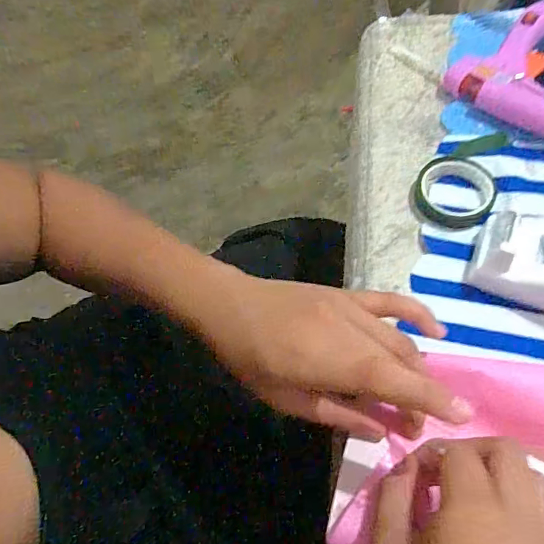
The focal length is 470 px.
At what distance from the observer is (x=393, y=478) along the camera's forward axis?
0.242 meters

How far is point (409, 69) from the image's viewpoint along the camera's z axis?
0.426 metres

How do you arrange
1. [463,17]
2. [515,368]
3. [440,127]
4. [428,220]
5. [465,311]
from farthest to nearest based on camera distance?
1. [463,17]
2. [440,127]
3. [428,220]
4. [465,311]
5. [515,368]

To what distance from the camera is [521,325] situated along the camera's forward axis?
0.998 feet

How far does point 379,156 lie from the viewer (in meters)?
0.382

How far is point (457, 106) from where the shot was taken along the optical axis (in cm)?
39.3

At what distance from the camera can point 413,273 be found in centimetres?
32.8

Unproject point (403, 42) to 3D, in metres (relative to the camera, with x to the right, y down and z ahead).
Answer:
(0.120, -0.207, 0.442)

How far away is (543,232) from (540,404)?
111mm

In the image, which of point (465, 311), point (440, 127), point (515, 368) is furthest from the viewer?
point (440, 127)

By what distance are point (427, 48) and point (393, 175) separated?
0.147 m

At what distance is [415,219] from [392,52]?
18.4cm

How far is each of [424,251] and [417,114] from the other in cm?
13.3

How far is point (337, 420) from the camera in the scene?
0.273m

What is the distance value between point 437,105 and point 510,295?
17.9cm

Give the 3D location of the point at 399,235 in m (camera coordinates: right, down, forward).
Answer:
(0.093, -0.026, 0.345)

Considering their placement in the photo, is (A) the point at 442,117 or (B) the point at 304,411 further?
(A) the point at 442,117

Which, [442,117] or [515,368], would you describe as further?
[442,117]

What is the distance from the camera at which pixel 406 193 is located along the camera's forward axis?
359mm

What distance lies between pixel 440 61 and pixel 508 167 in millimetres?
126

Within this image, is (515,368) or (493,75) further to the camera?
(493,75)

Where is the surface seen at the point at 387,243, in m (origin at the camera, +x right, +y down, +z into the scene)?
(0.084, -0.020, 0.342)

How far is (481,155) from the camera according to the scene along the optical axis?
36.2 cm
